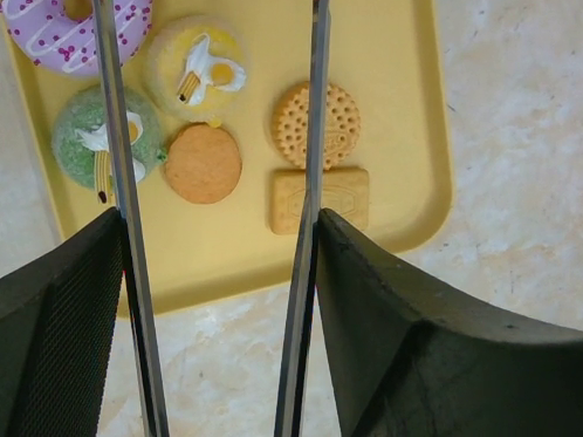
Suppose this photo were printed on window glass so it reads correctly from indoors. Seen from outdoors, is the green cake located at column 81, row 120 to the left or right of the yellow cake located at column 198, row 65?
right
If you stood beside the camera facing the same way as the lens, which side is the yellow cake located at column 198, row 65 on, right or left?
left
